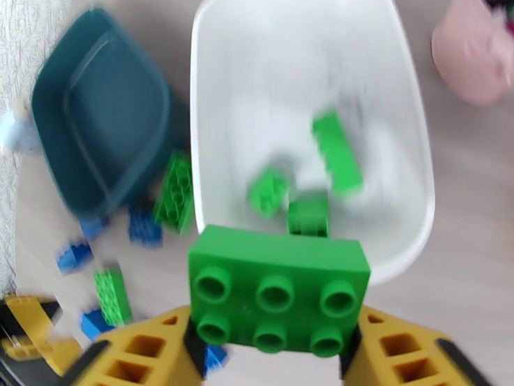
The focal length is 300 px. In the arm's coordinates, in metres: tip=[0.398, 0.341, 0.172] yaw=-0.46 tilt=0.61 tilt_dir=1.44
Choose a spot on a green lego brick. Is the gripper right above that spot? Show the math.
Green lego brick: at (279, 297)
Where the gripper would land: (284, 322)
Error right in the picture ≈ 0.003 m
Error up in the picture ≈ 0.017 m
Picture right, in the arm's axes = (cos(yaw), sin(yaw)) = (cos(-0.46), sin(-0.46)) = (0.896, -0.444)
Picture up, in the arm's axes = (-sin(yaw), cos(yaw)) = (0.444, 0.896)
Move = error right × picture right + error up × picture up = 0.003 × (0.896, -0.444) + 0.017 × (0.444, 0.896) = (0.010, 0.014) m
Goal = tip + move = (0.398, 0.341) + (0.010, 0.014) = (0.408, 0.355) m
Distance to move = √(0.010² + 0.014²) = 0.017 m
Lined up (within 0.02 m)? 0.017 < 0.02, so yes
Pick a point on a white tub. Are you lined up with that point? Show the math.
White tub: at (279, 81)
Where the gripper would land: (284, 322)
Error right in the picture ≈ -0.034 m
Error up in the picture ≈ 0.150 m
Picture right, in the arm's axes = (cos(yaw), sin(yaw)) = (cos(-0.46), sin(-0.46)) = (0.896, -0.444)
Picture up, in the arm's axes = (-sin(yaw), cos(yaw)) = (0.444, 0.896)
Move = error right × picture right + error up × picture up = -0.034 × (0.896, -0.444) + 0.150 × (0.444, 0.896) = (0.036, 0.149) m
Goal = tip + move = (0.398, 0.341) + (0.036, 0.149) = (0.434, 0.490) m
Distance to move = √(0.036² + 0.149²) = 0.153 m
Lined up (within 0.02 m)? 0.153 ≥ 0.02, so no
